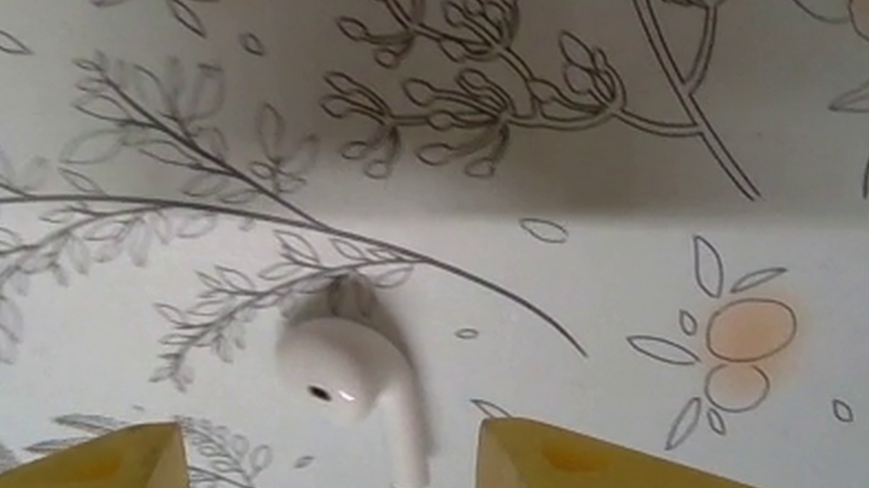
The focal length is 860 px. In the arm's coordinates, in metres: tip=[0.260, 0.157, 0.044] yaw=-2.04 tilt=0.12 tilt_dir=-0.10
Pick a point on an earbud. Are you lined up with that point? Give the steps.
Earbud: at (342, 365)
Spot straight below the gripper: (338, 302)
Error right in the image ≈ 0.001 m
Error up in the image ≈ -0.008 m
Image right, in the arm's axes = (cos(yaw), sin(yaw)) = (cos(-2.04), sin(-2.04)) = (-0.452, -0.892)
Image up, in the arm's axes = (-sin(yaw), cos(yaw)) = (0.892, -0.452)
Move = error right × image right + error up × image up = 0.001 × (-0.452, -0.892) + (-0.008) × (0.892, -0.452) = (-0.008, 0.003) m
New position = tip + move = (0.260, 0.157) + (-0.008, 0.003) = (0.252, 0.160) m
Length of the move = √((-0.008)² + 0.003²) = 0.009 m
Lined up (within 0.02 m)? 0.009 < 0.02, so yes
